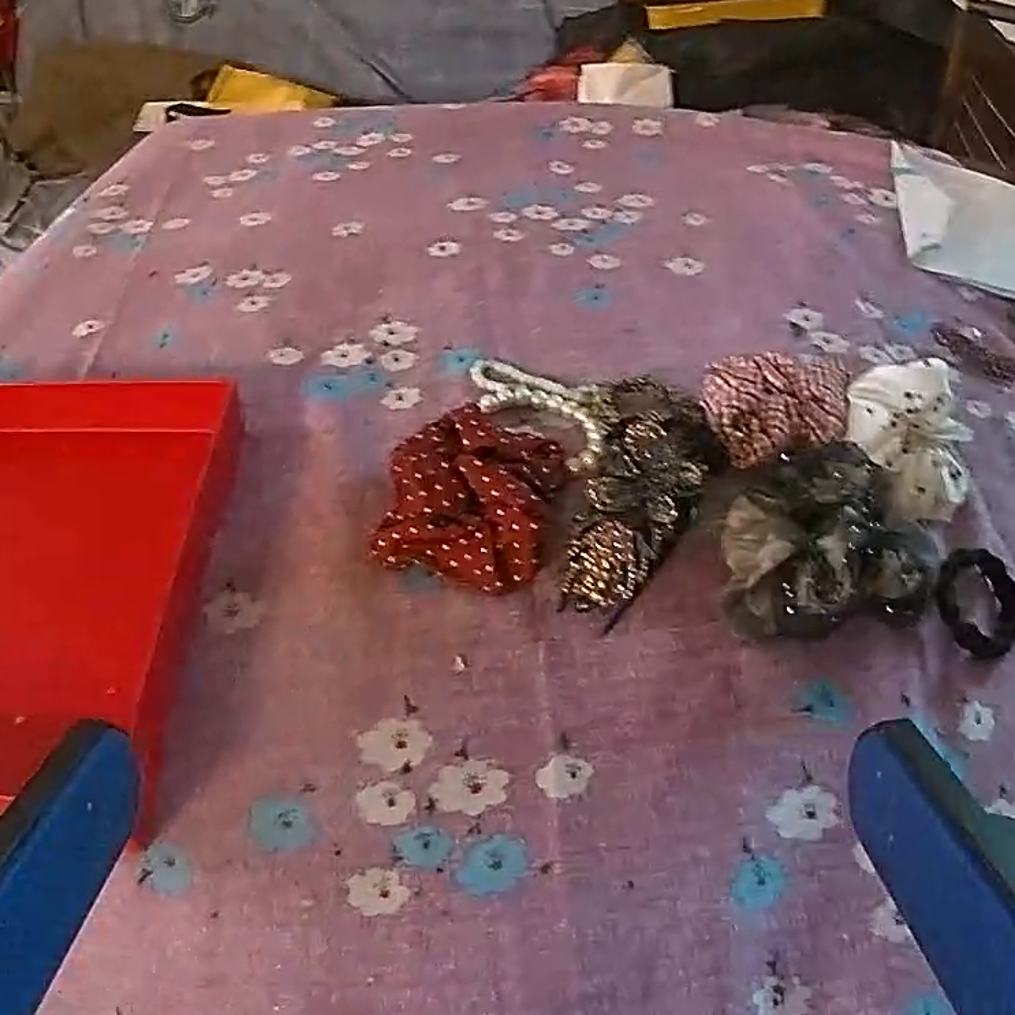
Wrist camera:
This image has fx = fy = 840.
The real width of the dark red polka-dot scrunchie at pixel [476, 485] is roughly 6.9cm.
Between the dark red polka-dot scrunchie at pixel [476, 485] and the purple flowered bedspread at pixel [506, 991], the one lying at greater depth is the dark red polka-dot scrunchie.
